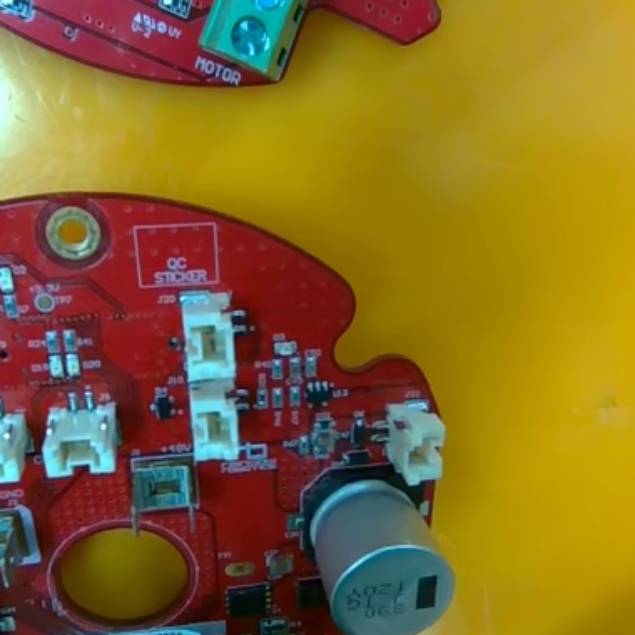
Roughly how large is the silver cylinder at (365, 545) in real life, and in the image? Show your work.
Actual span ~ 2.2 cm
Opposite edges: (337, 492), (414, 634)
Span in the image = sqrt((414 - 337)**2 + (634 - 492)**2) = 162 px
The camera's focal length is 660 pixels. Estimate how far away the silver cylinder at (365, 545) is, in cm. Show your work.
Distance = focal length * actual span / span in the image = 660 * 2.2 / 162 = 9.0 cm
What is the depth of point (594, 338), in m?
0.105
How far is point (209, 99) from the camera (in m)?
0.086
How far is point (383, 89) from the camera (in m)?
0.090
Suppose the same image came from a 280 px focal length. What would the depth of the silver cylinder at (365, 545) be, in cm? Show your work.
Distance = focal length * actual span / span in the image = 280 * 2.2 / 162 = 3.8 cm
